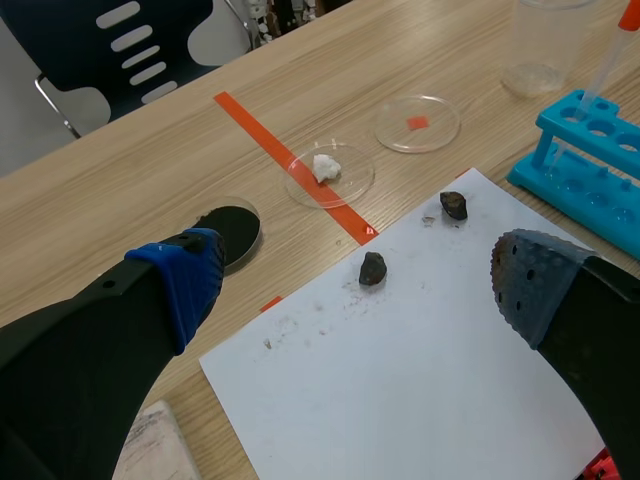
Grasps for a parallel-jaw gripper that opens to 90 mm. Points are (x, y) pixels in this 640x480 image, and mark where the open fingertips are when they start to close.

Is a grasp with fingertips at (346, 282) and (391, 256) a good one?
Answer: Yes

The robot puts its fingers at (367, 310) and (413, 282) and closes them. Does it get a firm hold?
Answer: No

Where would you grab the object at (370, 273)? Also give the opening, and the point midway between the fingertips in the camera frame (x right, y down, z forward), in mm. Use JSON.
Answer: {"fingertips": [[351, 266], [398, 278]], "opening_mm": 40, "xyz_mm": [42, 20, 320]}

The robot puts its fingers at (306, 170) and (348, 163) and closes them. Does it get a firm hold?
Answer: Yes

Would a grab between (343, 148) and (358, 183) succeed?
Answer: No

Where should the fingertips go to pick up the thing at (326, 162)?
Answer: [[304, 176], [351, 167]]

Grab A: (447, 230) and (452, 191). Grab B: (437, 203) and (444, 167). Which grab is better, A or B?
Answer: A

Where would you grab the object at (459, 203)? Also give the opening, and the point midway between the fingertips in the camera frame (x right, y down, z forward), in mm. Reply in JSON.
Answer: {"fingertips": [[429, 227], [472, 192]], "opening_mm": 56, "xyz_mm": [112, -33, 345]}

